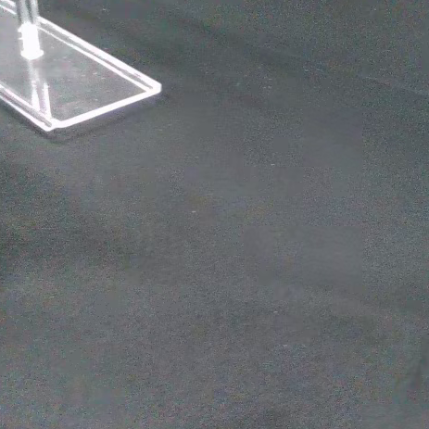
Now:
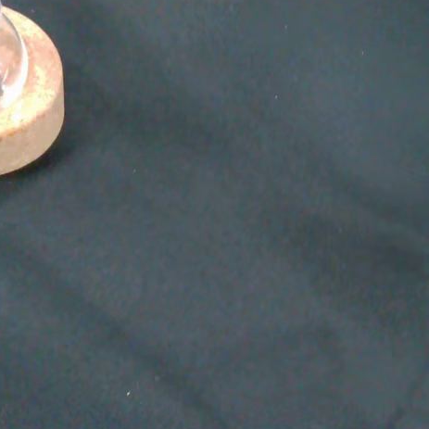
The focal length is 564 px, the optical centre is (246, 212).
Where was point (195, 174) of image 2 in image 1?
[115, 289]
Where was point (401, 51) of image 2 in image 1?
[308, 158]
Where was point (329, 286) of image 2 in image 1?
[270, 368]
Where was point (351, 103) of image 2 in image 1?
[267, 204]
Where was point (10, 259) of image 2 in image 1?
out of view
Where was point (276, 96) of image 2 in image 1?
[193, 211]
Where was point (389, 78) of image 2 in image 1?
[301, 179]
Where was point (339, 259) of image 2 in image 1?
[277, 341]
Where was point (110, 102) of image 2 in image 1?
[27, 242]
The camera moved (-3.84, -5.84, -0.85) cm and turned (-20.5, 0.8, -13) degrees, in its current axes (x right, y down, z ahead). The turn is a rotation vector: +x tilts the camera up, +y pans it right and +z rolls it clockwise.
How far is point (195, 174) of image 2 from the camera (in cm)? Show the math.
Match in image 1: (115, 289)
Lens distortion: small
Without the rotation = (115, 289) rotated by (20.5, -0.8, 13) degrees = (112, 52)
Parallax in y = 52 - 174 = -122 px
Pixels from centre = 52 - 212 = -160 px
Depth = (focal length · move down - pixels from centre · move ahead) / parallax = (564 · (-5.84) - (-160) · (-0.85)) / (-122) = (-3293.76 - 136) / (-122) = -3429.76 / (-122) = 28.1 cm
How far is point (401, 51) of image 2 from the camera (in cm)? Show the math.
Match in image 1: (308, 158)
Lens distortion: small
Without the rotation = (308, 158) rotated by (20.5, -0.8, 13) degrees = (342, -44)
Parallax in y = -44 - 51 = -95 px
Pixels from centre = -44 - 212 = -256 px
Depth = (focal length · move down - pixels from centre · move ahead) / parallax = (564 · (-5.84) - (-256) · (-0.85)) / (-95) = (-3293.76 - 217.6) / (-95) = -3511.36 / (-95) = 37.0 cm
